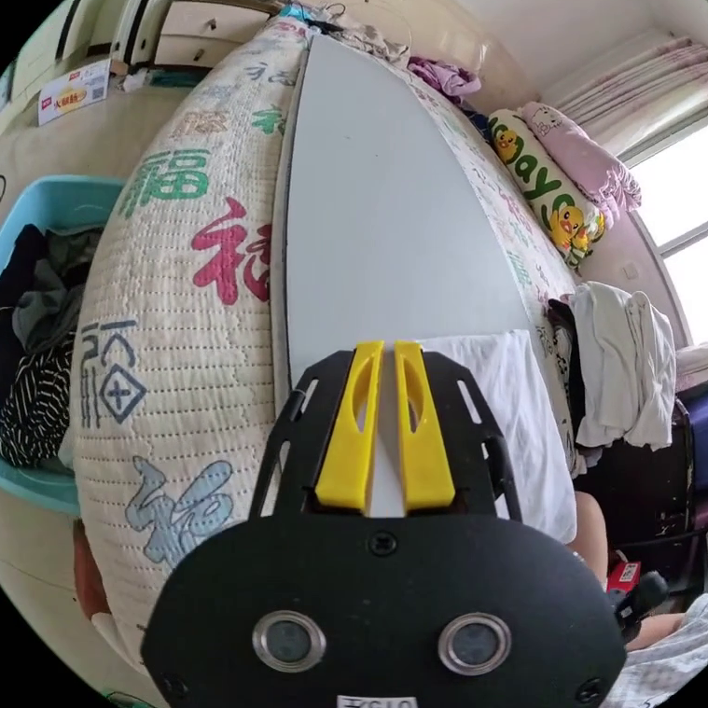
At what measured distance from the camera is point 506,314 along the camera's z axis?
1.592ft

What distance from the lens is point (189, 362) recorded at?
20.7 centimetres

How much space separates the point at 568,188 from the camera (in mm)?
1068

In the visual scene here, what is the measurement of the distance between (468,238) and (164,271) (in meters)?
0.558

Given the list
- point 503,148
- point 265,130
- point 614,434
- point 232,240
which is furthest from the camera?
point 503,148

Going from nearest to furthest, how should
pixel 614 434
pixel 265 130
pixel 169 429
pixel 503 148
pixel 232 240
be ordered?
pixel 169 429
pixel 232 240
pixel 265 130
pixel 614 434
pixel 503 148

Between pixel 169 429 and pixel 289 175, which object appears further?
pixel 289 175

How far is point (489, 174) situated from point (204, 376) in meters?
1.398

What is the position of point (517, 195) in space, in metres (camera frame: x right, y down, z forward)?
(0.964, -0.959, 1.197)

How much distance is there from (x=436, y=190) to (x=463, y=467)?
2.038 ft

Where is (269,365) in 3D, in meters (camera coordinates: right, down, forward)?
(-0.081, 0.011, 0.244)

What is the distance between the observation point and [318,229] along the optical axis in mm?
301

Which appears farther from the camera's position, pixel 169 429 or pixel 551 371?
pixel 551 371

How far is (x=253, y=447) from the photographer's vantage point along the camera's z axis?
212 millimetres

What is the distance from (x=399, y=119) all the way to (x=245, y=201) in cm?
66.8

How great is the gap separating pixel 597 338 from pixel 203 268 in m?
0.903

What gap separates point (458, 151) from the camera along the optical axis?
0.847m

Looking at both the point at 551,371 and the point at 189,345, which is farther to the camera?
the point at 551,371

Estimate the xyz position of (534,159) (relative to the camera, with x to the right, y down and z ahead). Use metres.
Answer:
(1.186, -1.313, 1.180)

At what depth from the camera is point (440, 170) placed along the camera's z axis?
1.916 ft

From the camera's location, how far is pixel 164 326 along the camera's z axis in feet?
0.669

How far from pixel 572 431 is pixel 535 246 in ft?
2.707

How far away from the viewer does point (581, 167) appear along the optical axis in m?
0.940
